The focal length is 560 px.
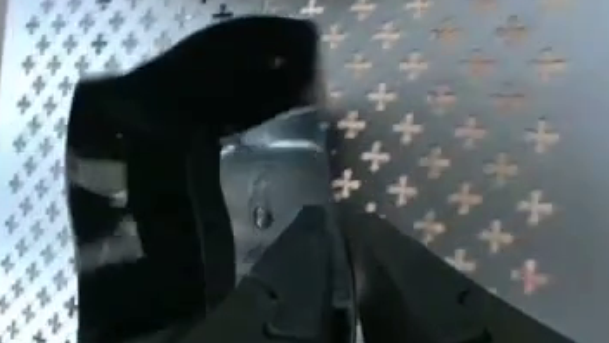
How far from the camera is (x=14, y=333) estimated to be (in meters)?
0.22

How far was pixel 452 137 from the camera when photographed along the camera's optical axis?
0.14 meters

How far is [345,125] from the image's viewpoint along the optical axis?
152mm

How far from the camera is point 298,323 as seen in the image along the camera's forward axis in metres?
0.07

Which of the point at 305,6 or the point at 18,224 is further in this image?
the point at 18,224

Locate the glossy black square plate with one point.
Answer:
[189, 174]

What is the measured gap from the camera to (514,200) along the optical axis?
13.1 cm

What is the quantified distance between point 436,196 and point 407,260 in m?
0.06

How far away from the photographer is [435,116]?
5.53 inches

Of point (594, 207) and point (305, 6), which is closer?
point (594, 207)

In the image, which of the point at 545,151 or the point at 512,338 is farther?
the point at 545,151

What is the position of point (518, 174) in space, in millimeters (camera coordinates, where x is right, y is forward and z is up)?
(50, 131, 0)

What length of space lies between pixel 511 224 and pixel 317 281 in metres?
0.07

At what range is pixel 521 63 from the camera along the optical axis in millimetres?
131

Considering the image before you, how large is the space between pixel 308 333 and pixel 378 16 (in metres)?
0.10

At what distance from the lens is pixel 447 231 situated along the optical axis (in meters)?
0.14

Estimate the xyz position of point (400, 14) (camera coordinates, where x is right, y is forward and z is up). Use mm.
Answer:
(25, 145, 41)

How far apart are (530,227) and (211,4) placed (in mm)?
115
